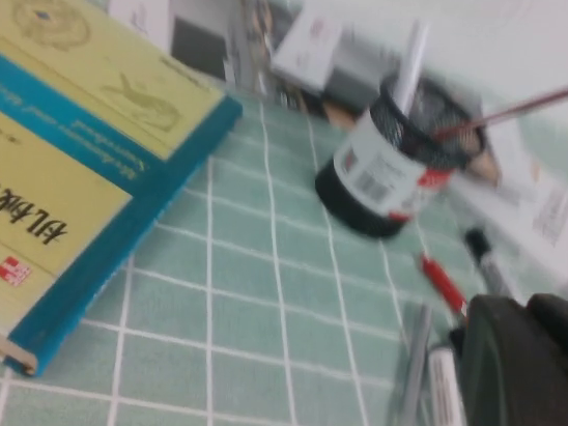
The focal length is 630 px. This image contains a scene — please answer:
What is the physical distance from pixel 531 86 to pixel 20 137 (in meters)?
0.678

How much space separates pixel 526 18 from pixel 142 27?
1.539 feet

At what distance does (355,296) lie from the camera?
0.433m

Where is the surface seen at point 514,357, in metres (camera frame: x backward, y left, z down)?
(-0.089, -0.032, 0.020)

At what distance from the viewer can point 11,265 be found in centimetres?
29.5

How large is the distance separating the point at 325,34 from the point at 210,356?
451 millimetres

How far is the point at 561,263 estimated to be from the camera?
0.597m

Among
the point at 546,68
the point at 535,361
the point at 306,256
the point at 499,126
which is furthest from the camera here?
the point at 546,68

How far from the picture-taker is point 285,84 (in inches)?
23.54

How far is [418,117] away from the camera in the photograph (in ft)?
1.533

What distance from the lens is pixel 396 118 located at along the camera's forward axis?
0.439m

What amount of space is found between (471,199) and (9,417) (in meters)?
0.457

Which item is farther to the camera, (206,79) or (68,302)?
(206,79)

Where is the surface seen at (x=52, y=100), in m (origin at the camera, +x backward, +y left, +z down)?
(-0.388, 0.143, -0.070)

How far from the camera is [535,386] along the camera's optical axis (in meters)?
0.080

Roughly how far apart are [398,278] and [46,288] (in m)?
0.265

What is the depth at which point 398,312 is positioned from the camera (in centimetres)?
44.3

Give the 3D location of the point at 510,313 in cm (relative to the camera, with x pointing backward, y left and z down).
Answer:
(-10.4, -3.7, 1.6)

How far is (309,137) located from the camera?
1.823 feet

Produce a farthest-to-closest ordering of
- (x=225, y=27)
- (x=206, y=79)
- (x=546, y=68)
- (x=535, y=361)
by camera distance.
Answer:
(x=546, y=68)
(x=225, y=27)
(x=206, y=79)
(x=535, y=361)

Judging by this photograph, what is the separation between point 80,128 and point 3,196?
0.079 metres

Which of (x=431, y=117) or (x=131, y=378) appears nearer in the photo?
(x=131, y=378)

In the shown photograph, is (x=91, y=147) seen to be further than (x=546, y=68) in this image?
No
